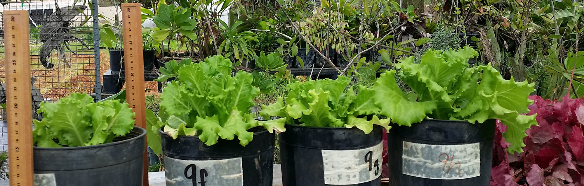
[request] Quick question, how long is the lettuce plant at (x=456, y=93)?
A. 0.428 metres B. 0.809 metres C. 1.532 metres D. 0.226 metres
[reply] D
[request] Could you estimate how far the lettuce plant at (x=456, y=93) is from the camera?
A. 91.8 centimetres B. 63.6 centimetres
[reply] A
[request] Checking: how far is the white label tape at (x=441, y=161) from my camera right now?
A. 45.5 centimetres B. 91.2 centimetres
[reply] B
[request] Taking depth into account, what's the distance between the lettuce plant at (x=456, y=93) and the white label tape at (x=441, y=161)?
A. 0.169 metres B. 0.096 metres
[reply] B
